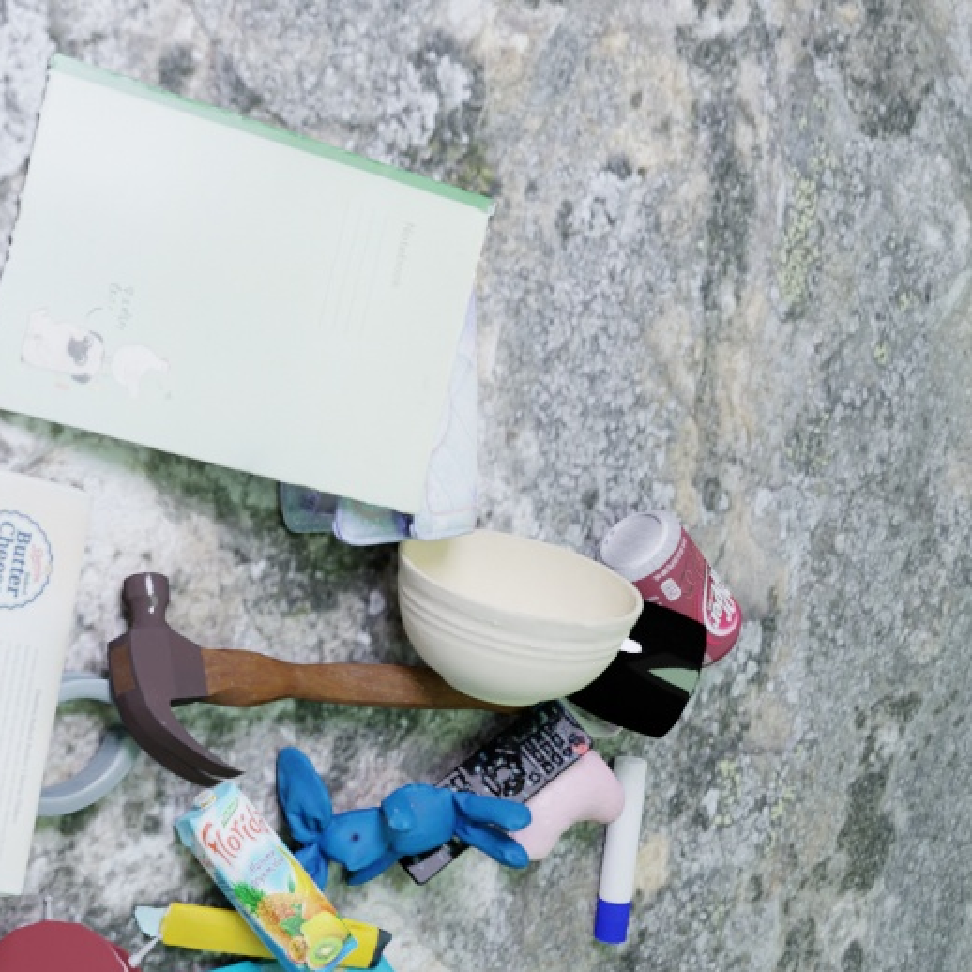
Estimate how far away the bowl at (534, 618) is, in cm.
104.7
